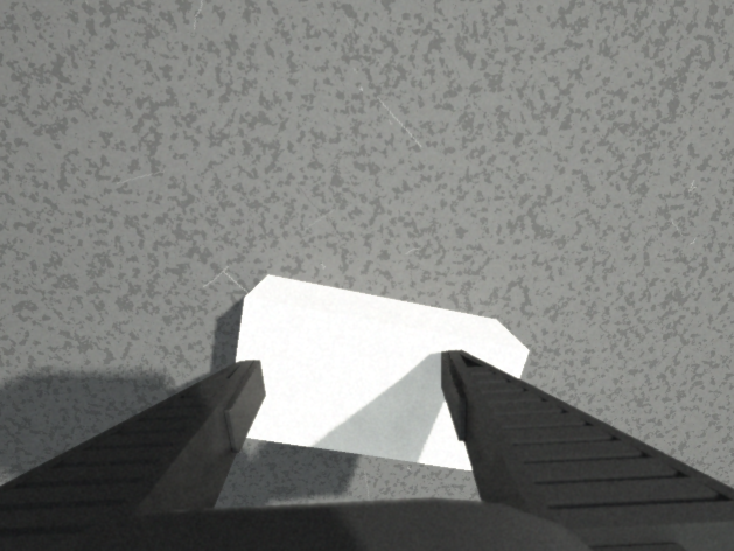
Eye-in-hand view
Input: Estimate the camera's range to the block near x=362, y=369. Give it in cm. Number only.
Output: 11.9
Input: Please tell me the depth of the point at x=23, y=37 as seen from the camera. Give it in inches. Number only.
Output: 4.7
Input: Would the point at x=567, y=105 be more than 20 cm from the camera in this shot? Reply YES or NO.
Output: NO
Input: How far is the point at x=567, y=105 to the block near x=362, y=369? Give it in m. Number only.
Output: 0.122
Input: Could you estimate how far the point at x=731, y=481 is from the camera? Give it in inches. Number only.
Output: 6.8
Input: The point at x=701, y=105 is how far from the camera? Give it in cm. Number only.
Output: 12.9
